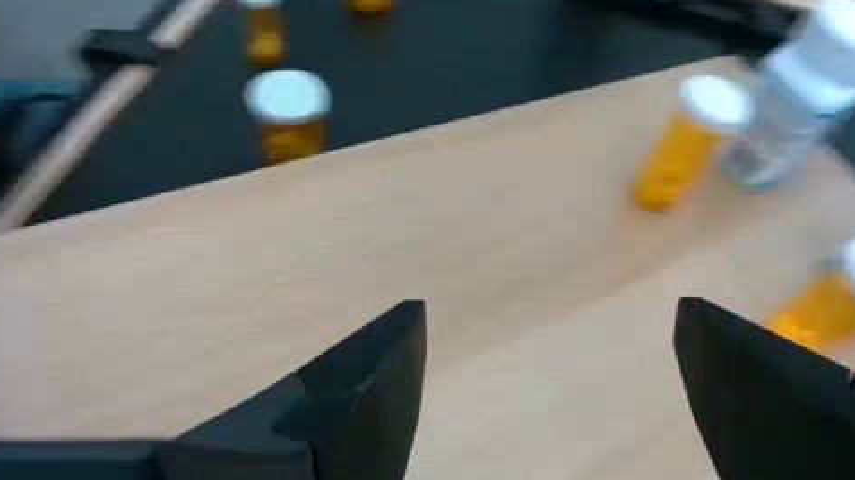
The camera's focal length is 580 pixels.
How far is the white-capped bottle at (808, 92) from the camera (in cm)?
24.3
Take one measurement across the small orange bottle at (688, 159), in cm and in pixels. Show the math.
Physical size ≈ 6.2 cm
Opposite edges: (667, 208), (725, 79)
Size in pixels = sqrt((725 - 667)^2 + (208 - 79)^2) = 141 px
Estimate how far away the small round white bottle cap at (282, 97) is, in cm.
35.1
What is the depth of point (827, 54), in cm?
23.1
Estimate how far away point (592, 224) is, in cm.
25.2
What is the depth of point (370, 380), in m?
0.073
